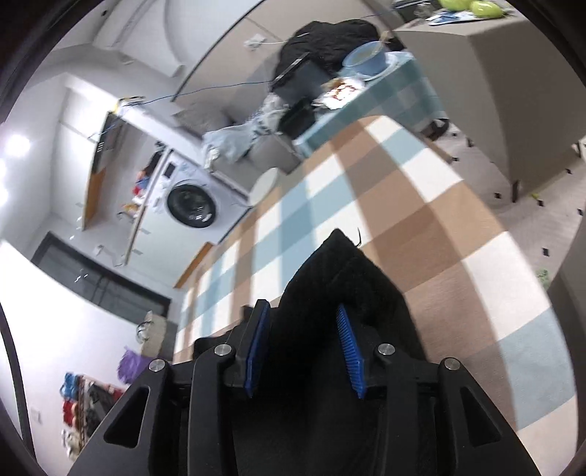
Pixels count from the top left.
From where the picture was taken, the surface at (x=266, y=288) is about 31.6 centimeters away.
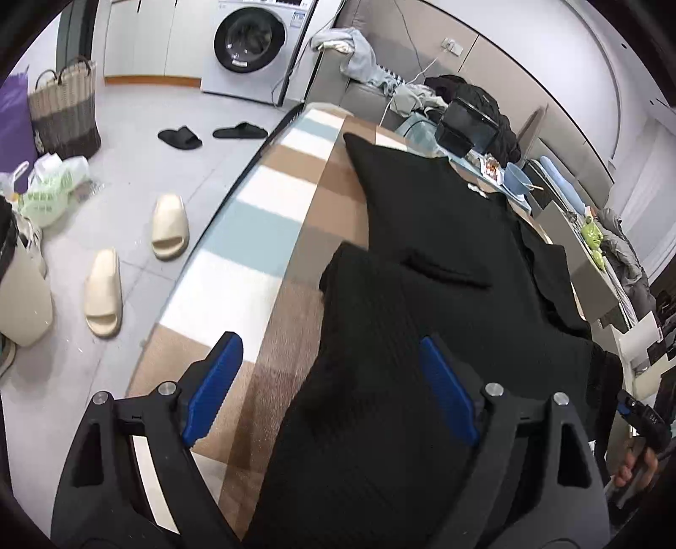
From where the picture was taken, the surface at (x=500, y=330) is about 20.9 centimeters away.
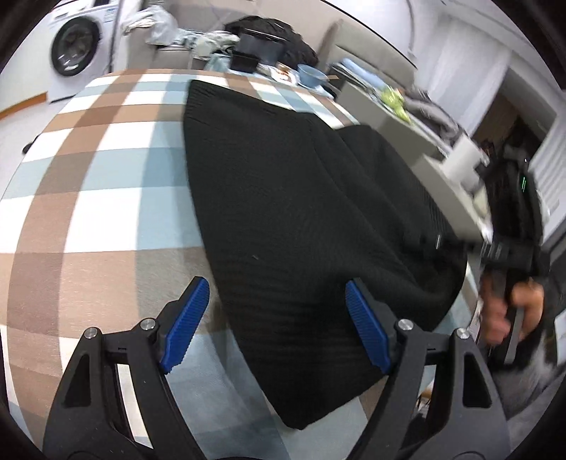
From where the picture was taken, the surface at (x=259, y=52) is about 89.7 centimeters away.
